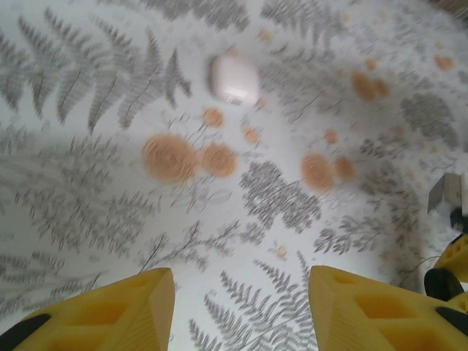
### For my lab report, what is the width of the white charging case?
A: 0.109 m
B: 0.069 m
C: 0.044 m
C: 0.044 m

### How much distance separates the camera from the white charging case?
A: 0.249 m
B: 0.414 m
A: 0.249 m

